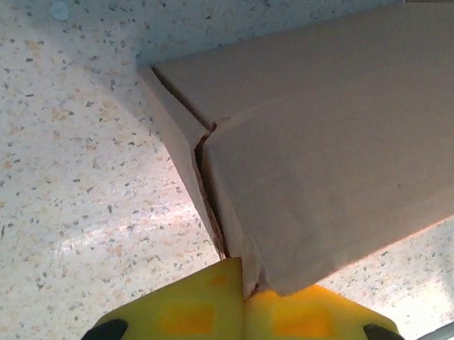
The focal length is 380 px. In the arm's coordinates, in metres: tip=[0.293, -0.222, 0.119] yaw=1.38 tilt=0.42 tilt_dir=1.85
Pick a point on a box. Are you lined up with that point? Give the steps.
Box: pixel (366, 135)
Going straight down, the gripper lands at: (166, 155)
Error right in the image ≈ 0.031 m
Error up in the image ≈ 0.035 m
Image right, in the arm's axes = (cos(yaw), sin(yaw)) = (cos(1.38), sin(1.38)) = (0.190, 0.982)
Image up, in the arm's axes = (-sin(yaw), cos(yaw)) = (-0.982, 0.190)
Move = error right × image right + error up × image up = 0.031 × (0.190, 0.982) + 0.035 × (-0.982, 0.190) = (-0.028, 0.037) m
Target = tip + move = (0.293, -0.222) + (-0.028, 0.037) = (0.265, -0.185) m
Distance to move = √((-0.028)² + 0.037²) = 0.046 m
Lined up (within 0.02 m)? 0.046 ≥ 0.02, so no
